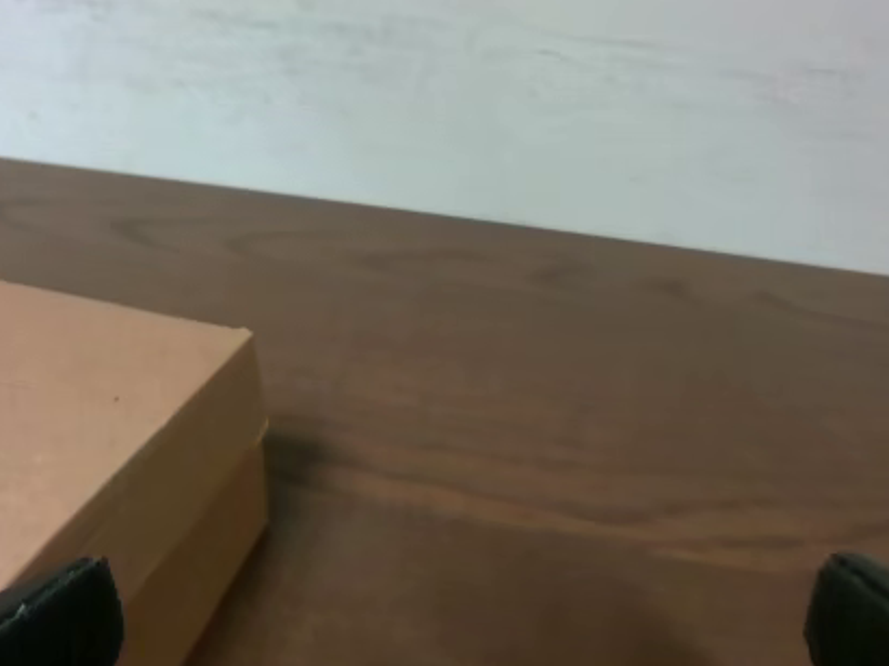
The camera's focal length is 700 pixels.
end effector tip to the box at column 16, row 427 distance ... 15.7 centimeters
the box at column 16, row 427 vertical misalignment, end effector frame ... 2.9 centimeters down
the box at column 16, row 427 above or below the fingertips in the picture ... above
